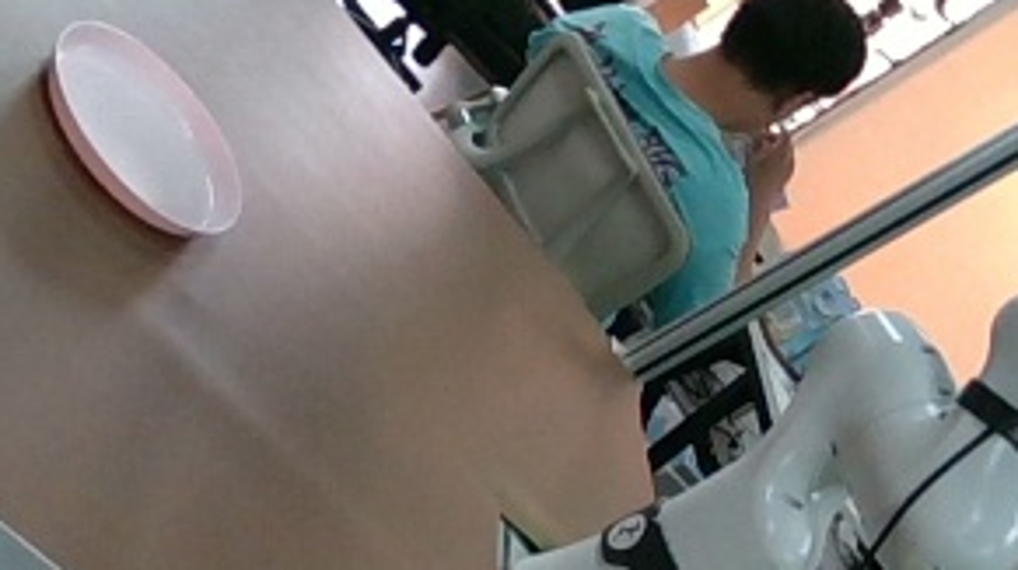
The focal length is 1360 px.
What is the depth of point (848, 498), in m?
1.109
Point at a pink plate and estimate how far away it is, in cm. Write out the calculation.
Pixel: (138, 127)
Edge pixels: (56, 46), (232, 221)
Size in the image = sqrt((232 - 56)^2 + (221 - 46)^2) = 248 px
Actual size ≈ 18.5 cm
Distance = focal length * actual size / size in the image = 1360 * 18.5 / 248 = 101.5 cm
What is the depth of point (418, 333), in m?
1.299
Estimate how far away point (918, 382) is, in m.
1.056
